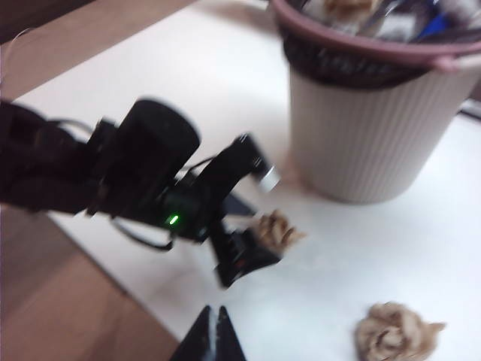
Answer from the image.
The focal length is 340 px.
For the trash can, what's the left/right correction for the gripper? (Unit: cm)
For the trash can: 12.5 centimetres to the right.
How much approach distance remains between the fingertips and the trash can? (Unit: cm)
25.1 centimetres or so.
